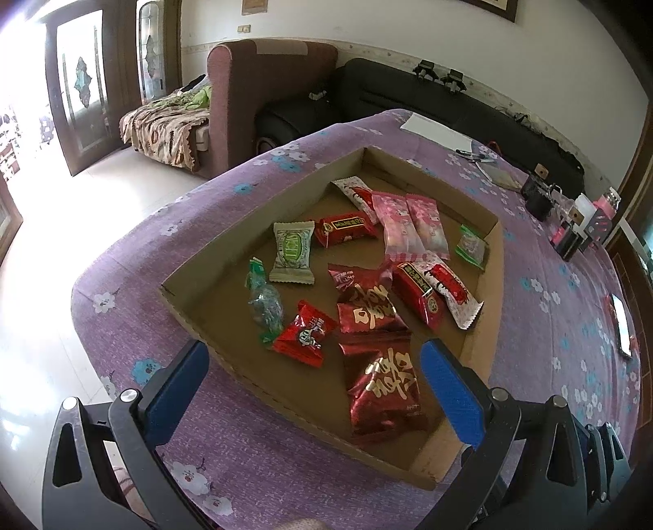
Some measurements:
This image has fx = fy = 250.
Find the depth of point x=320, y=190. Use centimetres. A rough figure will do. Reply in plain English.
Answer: The distance from the camera to point x=320, y=190 is 26cm.
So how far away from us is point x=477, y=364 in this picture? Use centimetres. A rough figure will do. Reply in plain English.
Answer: Measured from the camera, point x=477, y=364 is 14cm away.
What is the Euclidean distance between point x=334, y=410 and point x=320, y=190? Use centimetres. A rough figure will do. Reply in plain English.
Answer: The straight-line distance between point x=334, y=410 and point x=320, y=190 is 21cm.
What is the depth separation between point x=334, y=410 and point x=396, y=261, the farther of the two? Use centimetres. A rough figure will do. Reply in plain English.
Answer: The extra depth of point x=396, y=261 over point x=334, y=410 is 7cm.
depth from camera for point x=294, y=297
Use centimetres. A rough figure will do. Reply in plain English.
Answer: Seen from the camera, point x=294, y=297 lies at a depth of 19cm.
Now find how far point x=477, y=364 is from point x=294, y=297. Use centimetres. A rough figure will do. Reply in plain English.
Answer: The real-world distance between point x=294, y=297 and point x=477, y=364 is approximately 15cm.
